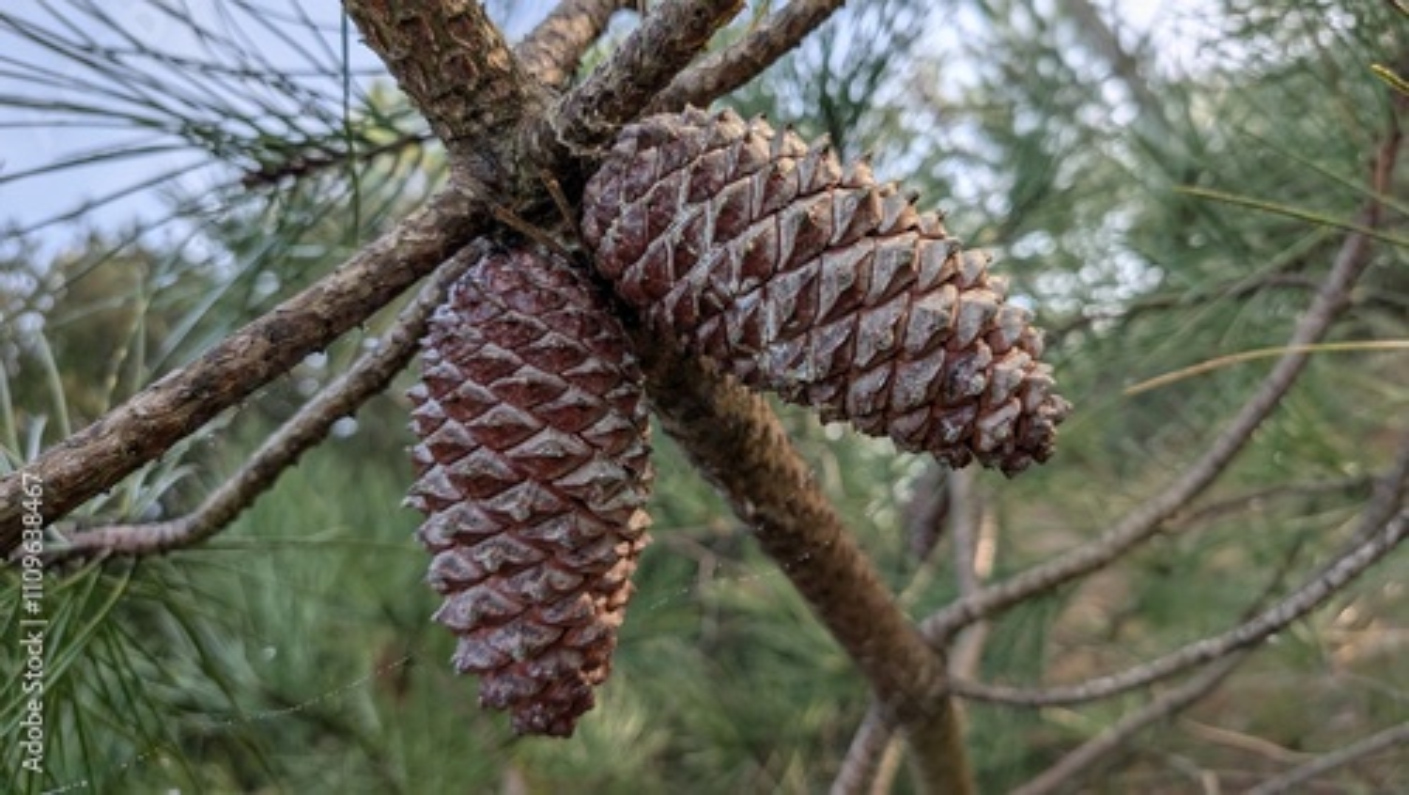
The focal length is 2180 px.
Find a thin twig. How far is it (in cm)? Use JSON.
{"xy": [1215, 446], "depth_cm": 65.6}
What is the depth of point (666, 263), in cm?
44.1
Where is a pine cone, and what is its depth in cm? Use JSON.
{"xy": [528, 483], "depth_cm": 45.2}
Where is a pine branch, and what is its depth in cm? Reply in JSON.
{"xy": [277, 444], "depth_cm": 50.8}
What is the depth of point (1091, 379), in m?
0.849
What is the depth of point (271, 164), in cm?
60.6
